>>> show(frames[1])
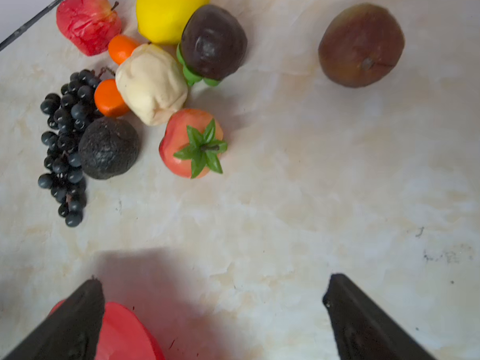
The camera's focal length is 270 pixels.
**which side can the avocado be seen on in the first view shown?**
left

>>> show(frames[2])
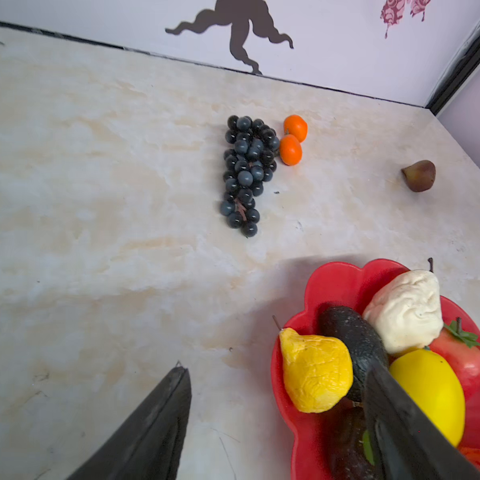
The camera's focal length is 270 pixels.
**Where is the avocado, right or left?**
right

